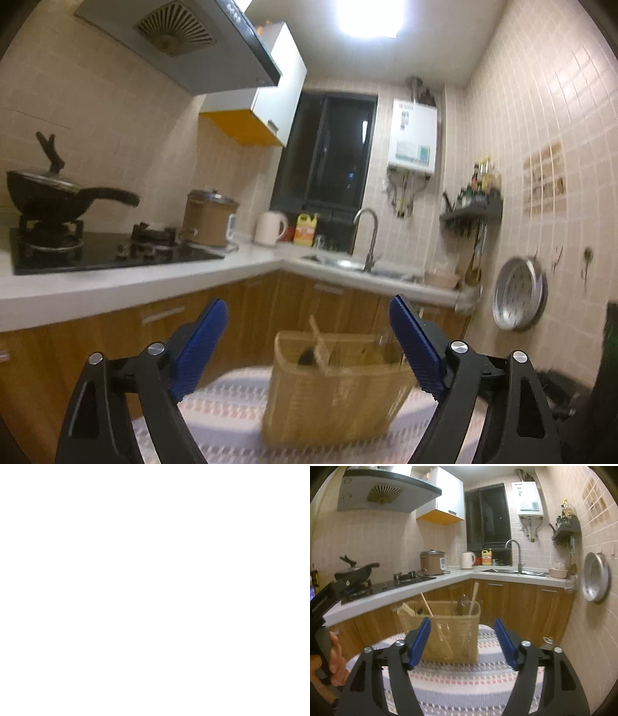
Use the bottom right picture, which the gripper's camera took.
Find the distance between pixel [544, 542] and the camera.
43.8 in
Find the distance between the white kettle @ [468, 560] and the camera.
59.8 in
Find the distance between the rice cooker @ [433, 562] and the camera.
42.6 in
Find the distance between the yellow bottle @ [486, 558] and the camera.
64.0 in
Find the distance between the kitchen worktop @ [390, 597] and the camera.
20.7 in
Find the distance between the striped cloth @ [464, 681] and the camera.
8.2 in
